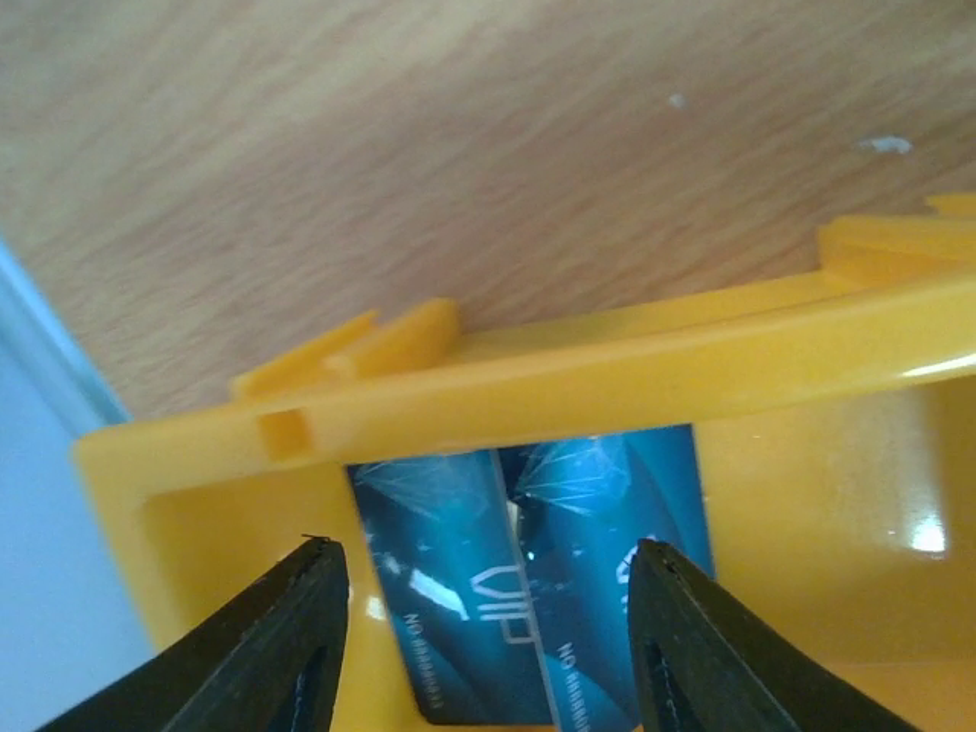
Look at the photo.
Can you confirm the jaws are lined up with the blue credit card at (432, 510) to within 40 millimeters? yep
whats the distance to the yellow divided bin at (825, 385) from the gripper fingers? 58 millimeters
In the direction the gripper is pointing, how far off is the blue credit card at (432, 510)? 32 millimeters
